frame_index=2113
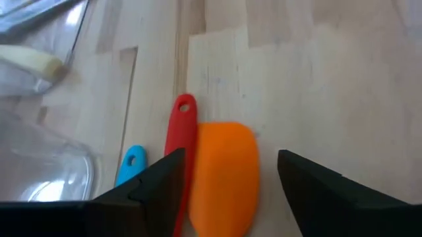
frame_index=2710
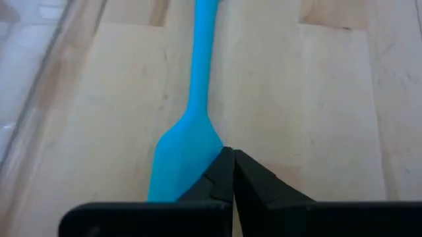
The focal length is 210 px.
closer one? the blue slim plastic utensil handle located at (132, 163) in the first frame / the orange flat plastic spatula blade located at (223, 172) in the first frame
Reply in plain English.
The nearer one is the orange flat plastic spatula blade.
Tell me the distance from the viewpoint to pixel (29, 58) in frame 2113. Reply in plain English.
About 183 mm.
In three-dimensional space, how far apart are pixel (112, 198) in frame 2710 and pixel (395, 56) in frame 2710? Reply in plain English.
It's about 163 mm.
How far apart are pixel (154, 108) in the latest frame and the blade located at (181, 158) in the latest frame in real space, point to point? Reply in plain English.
That's roughly 29 mm.
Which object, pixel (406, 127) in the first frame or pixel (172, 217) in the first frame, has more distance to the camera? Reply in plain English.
Farther: pixel (406, 127) in the first frame
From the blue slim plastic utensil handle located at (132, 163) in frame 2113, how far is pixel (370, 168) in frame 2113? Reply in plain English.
133 mm
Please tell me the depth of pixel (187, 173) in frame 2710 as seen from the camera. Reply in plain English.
It's roughly 100 mm from the lens.
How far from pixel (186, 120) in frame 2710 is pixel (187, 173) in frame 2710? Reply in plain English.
26 mm
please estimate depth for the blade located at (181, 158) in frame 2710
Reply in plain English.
Close to 101 mm.
